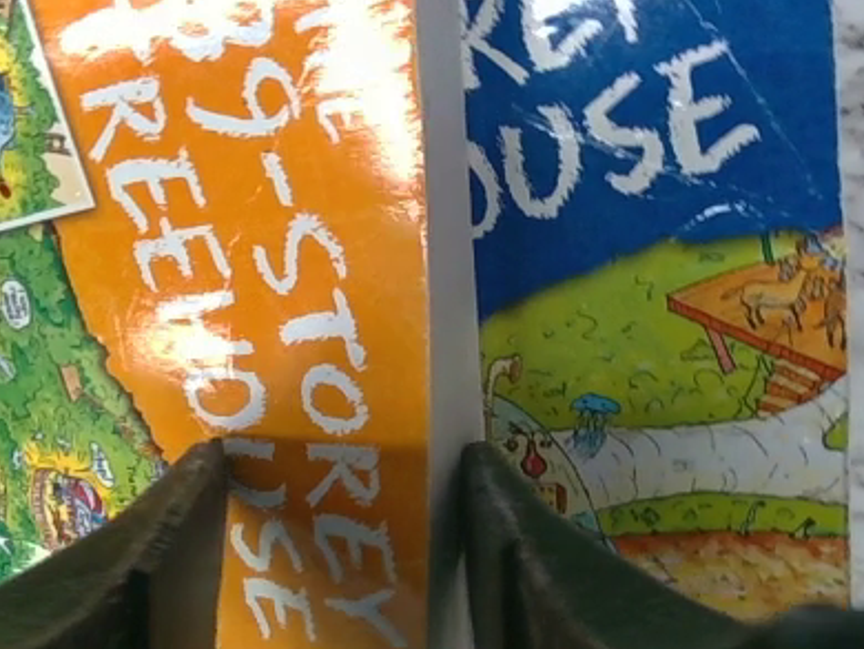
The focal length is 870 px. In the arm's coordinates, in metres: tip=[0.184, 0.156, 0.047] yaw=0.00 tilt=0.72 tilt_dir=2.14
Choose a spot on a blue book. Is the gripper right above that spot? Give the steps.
Blue book: pixel (650, 29)
Spot straight below the gripper: (353, 465)
Error right in the image ≈ 0.044 m
Error up in the image ≈ 0.068 m
Image right, in the arm's axes = (cos(yaw), sin(yaw)) = (cos(0.00), sin(0.00)) = (1.000, 0.000)
Image up, in the arm's axes = (-sin(yaw), cos(yaw)) = (0.000, 1.000)
Move = error right × image right + error up × image up = 0.044 × (1.000, 0.000) + 0.068 × (0.000, 1.000) = (0.044, 0.068) m
Goal = tip + move = (0.184, 0.156) + (0.044, 0.068) = (0.228, 0.224) m
Length of the move = √(0.044² + 0.068²) = 0.081 m
Lined up (within 0.02 m)? 0.081 ≥ 0.02, so no
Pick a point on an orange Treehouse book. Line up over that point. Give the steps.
Orange Treehouse book: pixel (43, 211)
Spot straight below the gripper: (353, 465)
Error right in the image ≈ -0.047 m
Error up in the image ≈ 0.043 m
Image right, in the arm's axes = (cos(yaw), sin(yaw)) = (cos(0.00), sin(0.00)) = (1.000, 0.000)
Image up, in the arm's axes = (-sin(yaw), cos(yaw)) = (0.000, 1.000)
Move = error right × image right + error up × image up = -0.047 × (1.000, 0.000) + 0.043 × (0.000, 1.000) = (-0.047, 0.043) m
Goal = tip + move = (0.184, 0.156) + (-0.047, 0.043) = (0.137, 0.199) m
Length of the move = √((-0.047)² + 0.043²) = 0.064 m
Lined up to begin with (within 0.02 m)? 0.064 ≥ 0.02, so no
